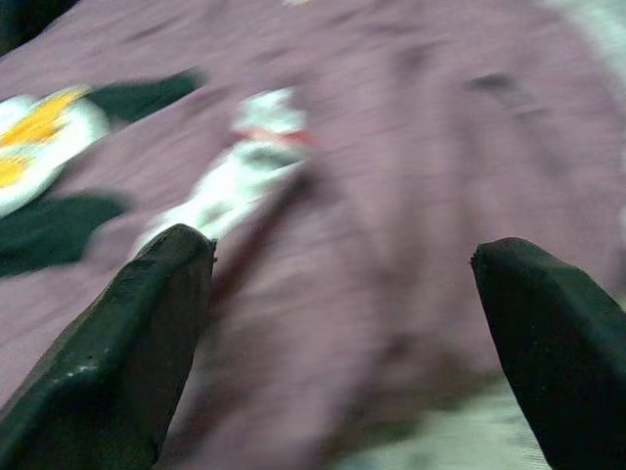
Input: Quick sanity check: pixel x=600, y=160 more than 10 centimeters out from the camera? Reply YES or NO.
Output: YES
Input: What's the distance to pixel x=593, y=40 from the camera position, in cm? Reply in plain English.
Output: Seen from the camera, pixel x=593, y=40 lies at a depth of 32.1 centimeters.
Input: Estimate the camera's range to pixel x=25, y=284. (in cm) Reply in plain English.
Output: Pixel x=25, y=284 lies at roughly 18.4 centimeters from the camera.
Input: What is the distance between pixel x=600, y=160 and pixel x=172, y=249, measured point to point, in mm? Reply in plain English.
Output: Straight-line distance, pixel x=600, y=160 to pixel x=172, y=249: 243 millimeters.
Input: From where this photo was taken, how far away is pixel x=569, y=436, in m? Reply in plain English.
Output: In camera coordinates, pixel x=569, y=436 has a depth of 0.067 meters.
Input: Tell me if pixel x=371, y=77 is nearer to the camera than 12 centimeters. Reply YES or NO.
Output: NO
